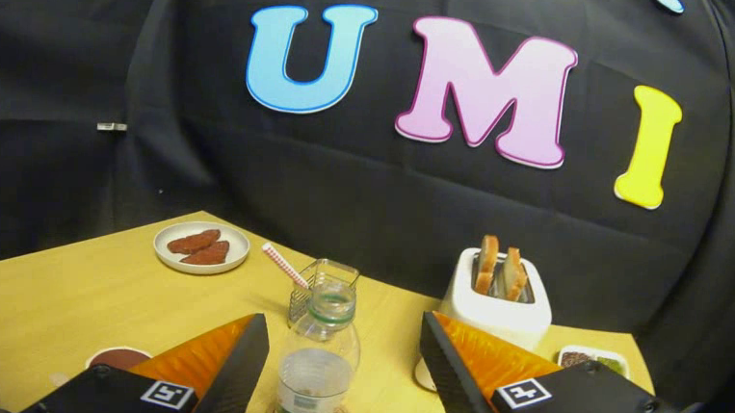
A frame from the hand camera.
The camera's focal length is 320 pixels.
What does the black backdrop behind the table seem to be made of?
Fabric
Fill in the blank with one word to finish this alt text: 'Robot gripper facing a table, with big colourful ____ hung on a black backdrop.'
Letters
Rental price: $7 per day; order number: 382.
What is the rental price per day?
The rental price is $7 per day.
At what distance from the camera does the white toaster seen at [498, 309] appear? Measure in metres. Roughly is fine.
0.29
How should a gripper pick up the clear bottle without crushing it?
Grip its sides gently
